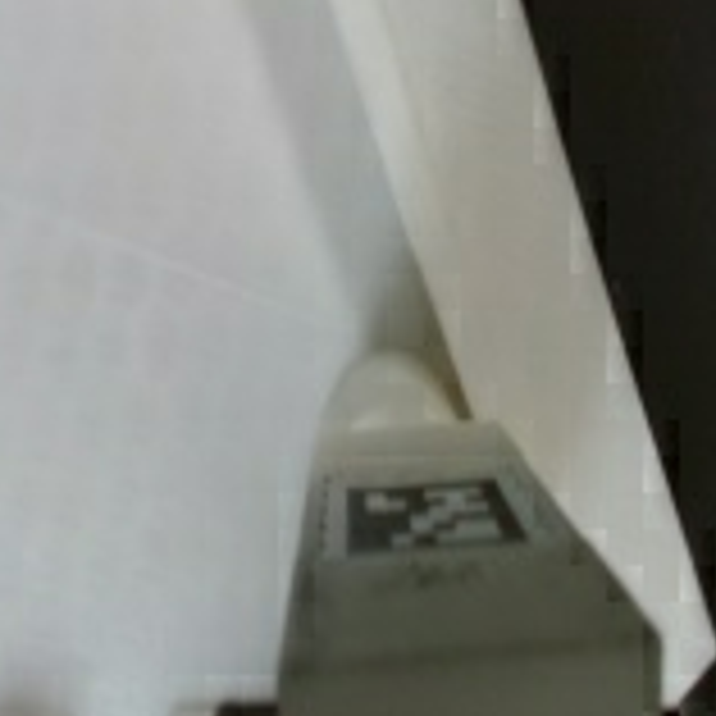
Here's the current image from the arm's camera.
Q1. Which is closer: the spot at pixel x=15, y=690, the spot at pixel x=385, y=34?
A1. The spot at pixel x=385, y=34.

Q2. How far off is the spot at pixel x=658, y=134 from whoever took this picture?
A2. 5.9 inches.

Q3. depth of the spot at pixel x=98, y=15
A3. 5.7 inches.

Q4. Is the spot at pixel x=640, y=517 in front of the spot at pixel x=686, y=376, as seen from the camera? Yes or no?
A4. Yes.

